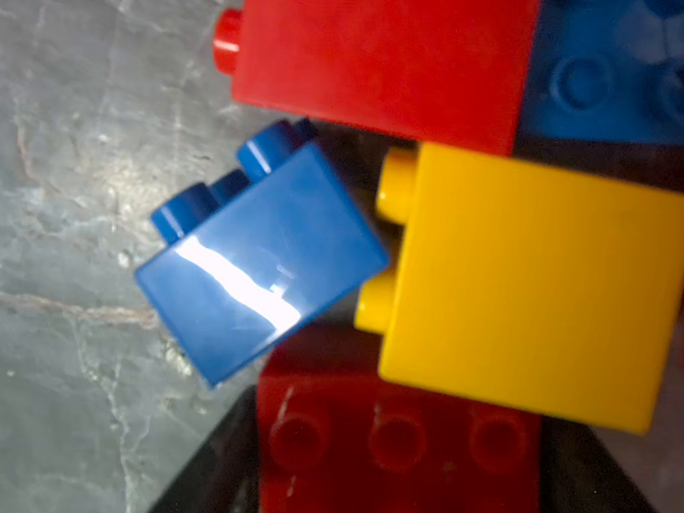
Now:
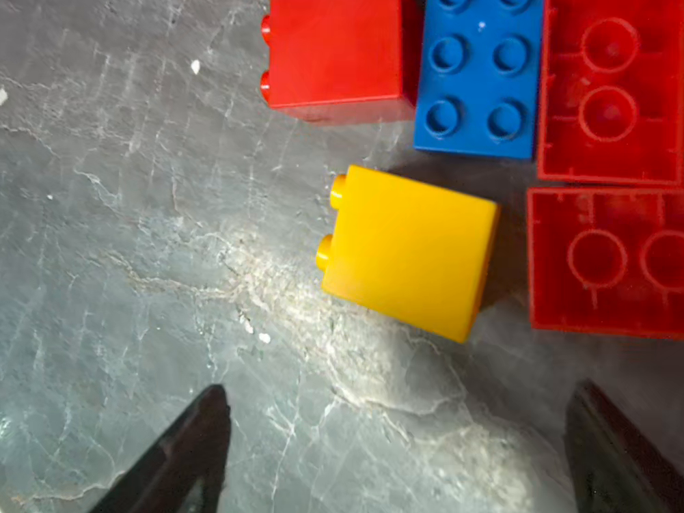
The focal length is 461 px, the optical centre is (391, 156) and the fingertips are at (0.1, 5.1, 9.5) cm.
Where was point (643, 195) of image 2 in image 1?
out of view
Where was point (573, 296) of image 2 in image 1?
out of view
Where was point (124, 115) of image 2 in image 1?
out of view
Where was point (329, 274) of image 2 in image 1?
[393, 344]
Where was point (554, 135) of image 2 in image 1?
out of view
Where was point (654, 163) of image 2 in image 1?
out of view
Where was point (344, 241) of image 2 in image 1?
[420, 286]
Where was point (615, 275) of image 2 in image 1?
out of view
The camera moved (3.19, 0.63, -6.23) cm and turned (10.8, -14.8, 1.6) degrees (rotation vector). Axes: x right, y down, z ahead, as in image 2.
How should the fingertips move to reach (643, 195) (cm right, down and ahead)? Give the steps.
In image 1: out of view, so can't triangulate
Depth by eye: about 10.9 cm
Right of the camera = (x - centre x) * depth / focal length = (643 - 391) * 10.9 / 461 = 6.0 cm
Down from the camera = (y - centre y) * depth / focal length = (195 - 156) * 10.9 / 461 = 0.9 cm
Offset = (right, down, depth) - fingertips = (6.0, 0.9, 10.9) - (0.1, 5.1, 9.5) = (5.9, -4.2, 1.4) cm
Between the fingers? no
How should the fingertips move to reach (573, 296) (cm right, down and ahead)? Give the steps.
In image 1: out of view, so can't triangulate
Depth by eye: about 11.3 cm
Right of the camera: about 4.5 cm
Down from the camera: about 3.2 cm
Offset = (right, down, depth) - fingertips = (4.5, 3.2, 11.3) - (0.1, 5.1, 9.5) = (4.4, -1.9, 1.8) cm
Between the fingers? no
